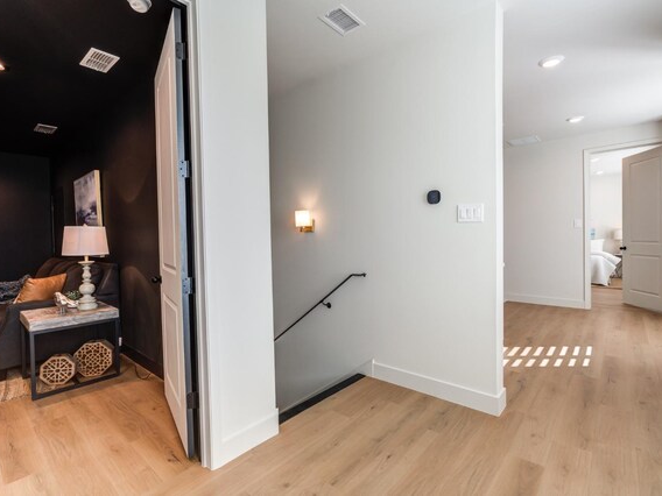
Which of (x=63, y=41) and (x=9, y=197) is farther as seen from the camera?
(x=9, y=197)

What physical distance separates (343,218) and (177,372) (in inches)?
69.8

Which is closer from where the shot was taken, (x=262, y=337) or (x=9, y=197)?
(x=262, y=337)

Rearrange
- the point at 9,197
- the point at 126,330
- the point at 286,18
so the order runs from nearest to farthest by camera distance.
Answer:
the point at 286,18 < the point at 126,330 < the point at 9,197

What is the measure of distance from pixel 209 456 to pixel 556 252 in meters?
5.61

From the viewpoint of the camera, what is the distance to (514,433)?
82.5 inches

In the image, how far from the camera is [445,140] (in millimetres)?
2468

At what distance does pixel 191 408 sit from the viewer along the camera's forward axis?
1.82m

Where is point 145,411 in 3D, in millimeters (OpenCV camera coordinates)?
(-1237, 1087, 2366)

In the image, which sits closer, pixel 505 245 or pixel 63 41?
pixel 63 41

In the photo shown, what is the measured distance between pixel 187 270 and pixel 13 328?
7.46 feet

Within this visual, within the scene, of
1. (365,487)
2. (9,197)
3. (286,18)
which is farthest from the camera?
(9,197)

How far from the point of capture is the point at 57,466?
178 cm

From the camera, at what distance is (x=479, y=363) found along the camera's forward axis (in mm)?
2381

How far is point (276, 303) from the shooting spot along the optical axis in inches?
155

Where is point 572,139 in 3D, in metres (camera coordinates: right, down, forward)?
(3.56, -1.61, 5.39)

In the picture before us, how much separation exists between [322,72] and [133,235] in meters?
2.24

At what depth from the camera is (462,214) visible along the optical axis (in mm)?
2414

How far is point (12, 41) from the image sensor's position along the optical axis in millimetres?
2375

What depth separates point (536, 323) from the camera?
15.2 ft

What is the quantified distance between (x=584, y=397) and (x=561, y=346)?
1297 mm

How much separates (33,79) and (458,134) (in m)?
3.45

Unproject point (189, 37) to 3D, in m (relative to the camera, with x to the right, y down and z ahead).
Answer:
(-0.69, -1.02, 1.73)
